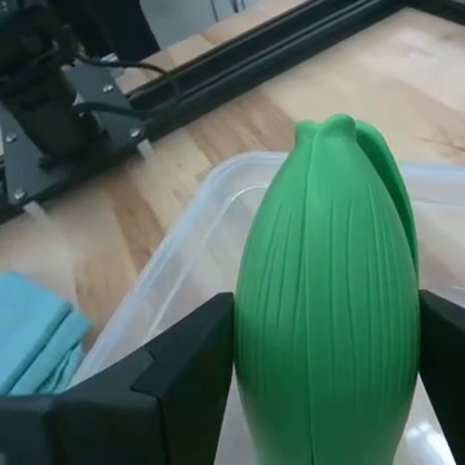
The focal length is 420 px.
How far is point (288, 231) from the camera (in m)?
0.087
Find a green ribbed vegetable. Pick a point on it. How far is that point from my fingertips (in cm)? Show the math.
Where the fingertips would meet: at (324, 306), depth ≈ 10.9 cm
Green ribbed vegetable: at (328, 275), depth ≈ 8.3 cm
Ahead = object depth - fingertip depth = 8.3 - 10.9 = -2.6 cm
Right of the fingertips ≈ -0.2 cm
Down from the fingertips ≈ -1.0 cm
Total distance = √(ahead² + right² + down²) = √((-2.6)² + (-0.2)² + (-1.0)²) = 2.8 cm
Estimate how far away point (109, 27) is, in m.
0.668
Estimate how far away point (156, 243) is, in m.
0.305
